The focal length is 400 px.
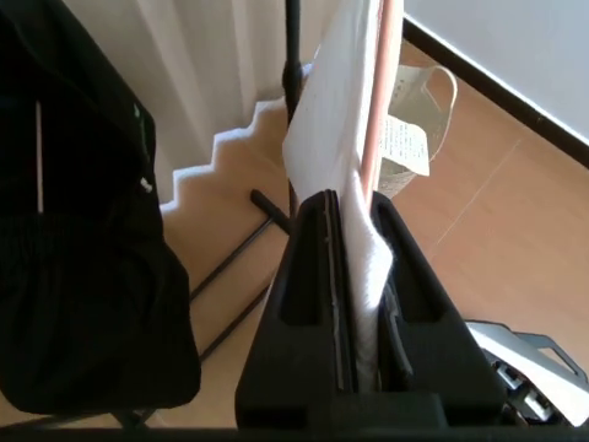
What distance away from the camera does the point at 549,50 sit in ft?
4.22

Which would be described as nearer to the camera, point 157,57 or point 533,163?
point 157,57

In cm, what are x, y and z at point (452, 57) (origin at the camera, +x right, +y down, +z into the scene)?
(63.7, -66.1, 157.0)

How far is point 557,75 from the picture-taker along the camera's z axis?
132.3 centimetres

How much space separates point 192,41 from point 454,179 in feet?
3.36

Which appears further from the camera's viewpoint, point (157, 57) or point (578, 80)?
point (578, 80)

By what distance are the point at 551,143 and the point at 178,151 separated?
140.4cm

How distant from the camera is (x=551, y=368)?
3.212ft

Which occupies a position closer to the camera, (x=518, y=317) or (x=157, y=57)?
(x=157, y=57)

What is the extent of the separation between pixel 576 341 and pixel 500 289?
0.924 feet

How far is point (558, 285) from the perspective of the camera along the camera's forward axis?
1.31 meters

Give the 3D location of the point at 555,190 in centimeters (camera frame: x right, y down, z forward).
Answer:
(98.6, -11.3, 144.5)

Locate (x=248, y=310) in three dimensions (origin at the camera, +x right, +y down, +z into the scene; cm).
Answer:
(-14.6, 28.8, 129.3)

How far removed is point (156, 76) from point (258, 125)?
607 millimetres

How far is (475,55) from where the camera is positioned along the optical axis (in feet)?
4.93

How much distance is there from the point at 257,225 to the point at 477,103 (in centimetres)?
102.2

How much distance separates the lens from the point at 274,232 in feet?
4.56

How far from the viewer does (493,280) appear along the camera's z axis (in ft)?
4.36

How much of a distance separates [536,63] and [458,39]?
0.31m

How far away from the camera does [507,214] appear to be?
1.42 m

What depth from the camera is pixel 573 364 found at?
1.00 meters
